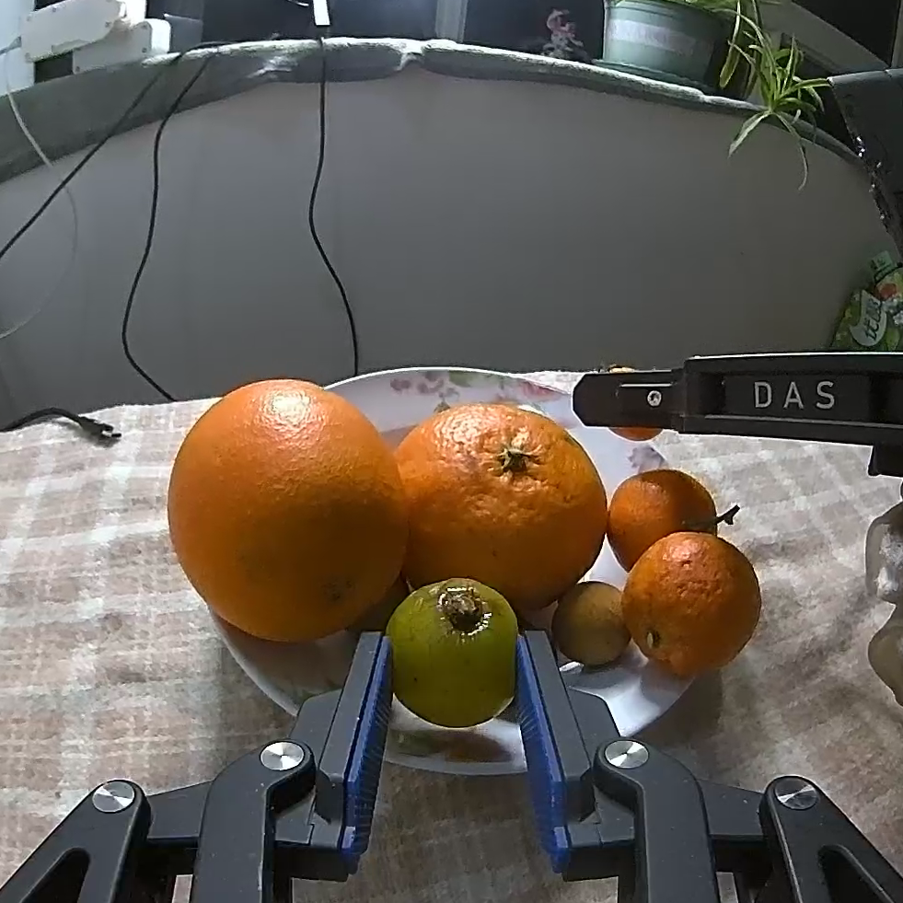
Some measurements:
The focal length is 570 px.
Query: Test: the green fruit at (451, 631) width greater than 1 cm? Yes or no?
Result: yes
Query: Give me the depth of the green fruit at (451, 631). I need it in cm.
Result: 11.7 cm
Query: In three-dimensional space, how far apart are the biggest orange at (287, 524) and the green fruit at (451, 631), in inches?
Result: 1.7 in
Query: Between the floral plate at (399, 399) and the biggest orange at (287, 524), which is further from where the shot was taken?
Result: the floral plate
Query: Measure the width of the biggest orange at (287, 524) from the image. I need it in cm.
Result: 6.0 cm
